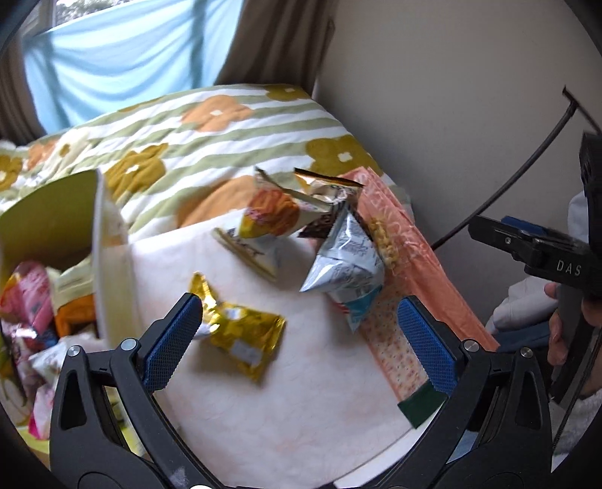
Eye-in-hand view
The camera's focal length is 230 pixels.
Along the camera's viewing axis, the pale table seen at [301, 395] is 9 inches out.
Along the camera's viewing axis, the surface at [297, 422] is 8 inches out.
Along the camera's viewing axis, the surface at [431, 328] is 3 inches out.
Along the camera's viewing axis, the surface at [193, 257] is 12 inches out.
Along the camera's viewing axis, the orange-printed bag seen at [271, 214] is 11 inches out.
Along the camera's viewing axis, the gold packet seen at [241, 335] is 9 inches out.
